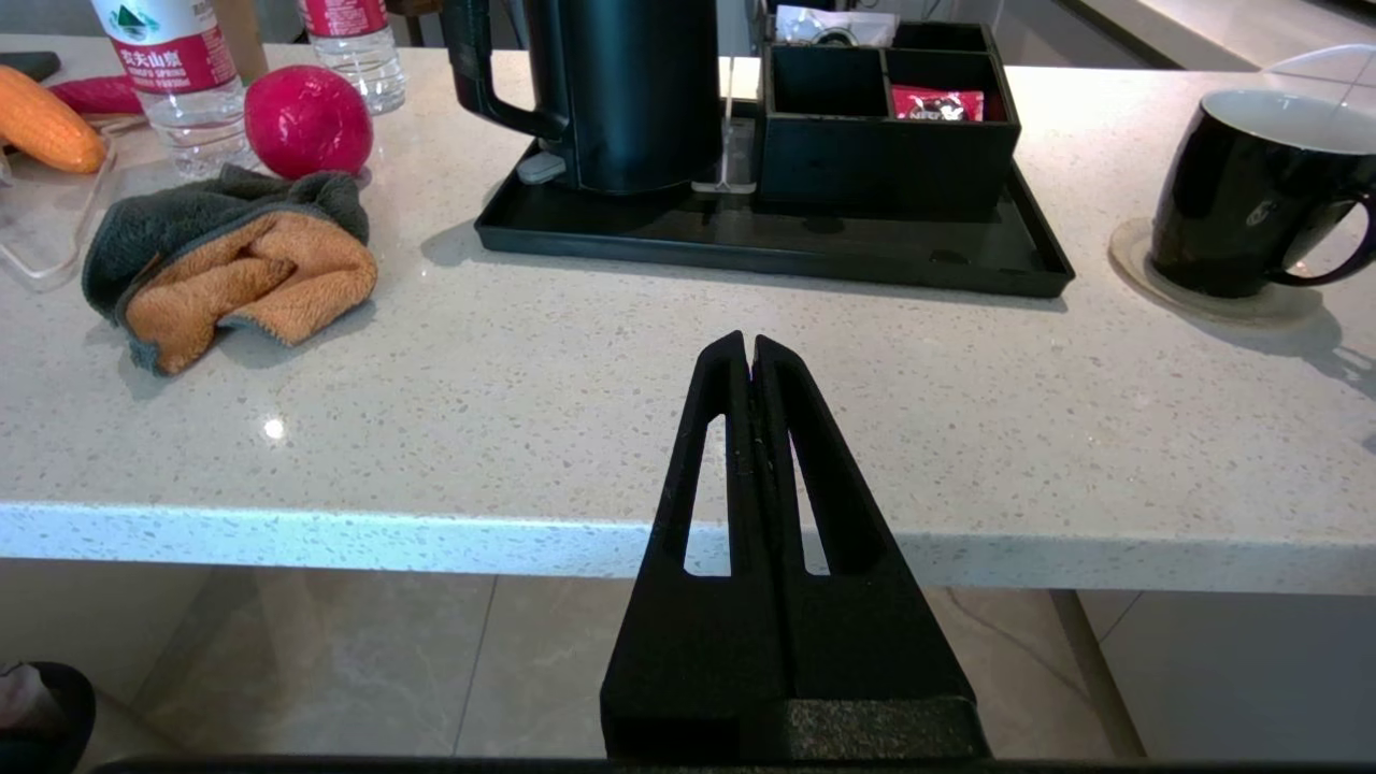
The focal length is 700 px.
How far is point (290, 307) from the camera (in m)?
0.349
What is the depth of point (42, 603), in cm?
91.7
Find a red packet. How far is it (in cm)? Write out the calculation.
Pixel: (939, 100)
Opposite edges: (893, 101), (982, 108)
Span in pixels = sqrt((982 - 893)^2 + (108 - 101)^2) = 89 px
Physical span ≈ 6.2 cm
Distance from the camera = focal length * physical span / span in pixels = 700 * 6.2 / 89 = 48.8 cm
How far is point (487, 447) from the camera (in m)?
0.319
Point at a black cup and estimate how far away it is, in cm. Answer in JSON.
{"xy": [1273, 173], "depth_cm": 35.7}
